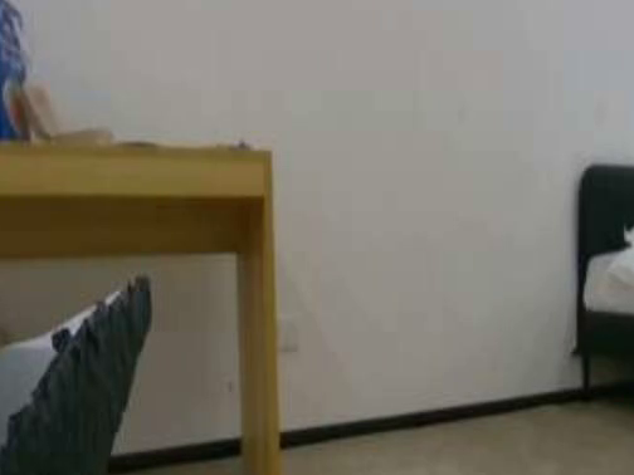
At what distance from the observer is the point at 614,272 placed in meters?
2.578

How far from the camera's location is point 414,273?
8.009 feet

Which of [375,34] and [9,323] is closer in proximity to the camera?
[9,323]

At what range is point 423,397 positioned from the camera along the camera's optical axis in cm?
241.6

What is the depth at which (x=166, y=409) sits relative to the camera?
211.6 centimetres

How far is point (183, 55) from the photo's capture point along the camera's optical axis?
2179mm

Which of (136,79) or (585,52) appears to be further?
(585,52)

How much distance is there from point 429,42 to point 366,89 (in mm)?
330

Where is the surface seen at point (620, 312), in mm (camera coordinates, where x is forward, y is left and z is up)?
(2514, -1298, -237)

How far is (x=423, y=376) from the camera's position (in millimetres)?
2423

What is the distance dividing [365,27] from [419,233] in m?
0.641

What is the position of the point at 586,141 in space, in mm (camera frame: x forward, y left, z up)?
(2782, -1252, 334)

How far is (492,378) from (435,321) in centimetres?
33.2

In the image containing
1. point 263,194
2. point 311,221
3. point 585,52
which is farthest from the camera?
point 585,52

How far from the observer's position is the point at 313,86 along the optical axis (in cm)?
233.9

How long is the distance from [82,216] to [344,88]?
1.010 meters

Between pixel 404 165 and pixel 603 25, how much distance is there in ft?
3.911

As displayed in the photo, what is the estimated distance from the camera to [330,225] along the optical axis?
233.5cm

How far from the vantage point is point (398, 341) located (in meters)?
2.397

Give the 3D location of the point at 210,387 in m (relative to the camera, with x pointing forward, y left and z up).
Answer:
(2.170, 0.371, -0.401)

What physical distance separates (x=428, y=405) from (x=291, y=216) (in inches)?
31.28

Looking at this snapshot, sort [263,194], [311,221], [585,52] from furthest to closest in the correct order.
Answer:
[585,52]
[311,221]
[263,194]

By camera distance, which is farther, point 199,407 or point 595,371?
point 595,371
